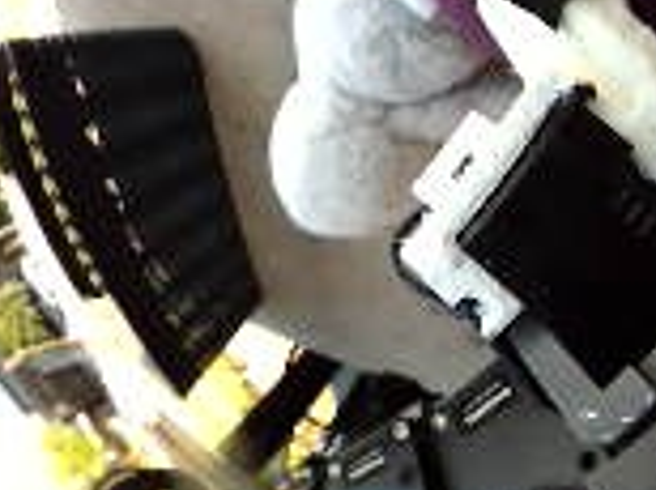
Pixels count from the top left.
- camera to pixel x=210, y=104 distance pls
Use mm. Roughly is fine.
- 247 mm
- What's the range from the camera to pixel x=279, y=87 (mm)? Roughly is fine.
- 204 mm
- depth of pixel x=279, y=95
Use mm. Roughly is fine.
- 208 mm
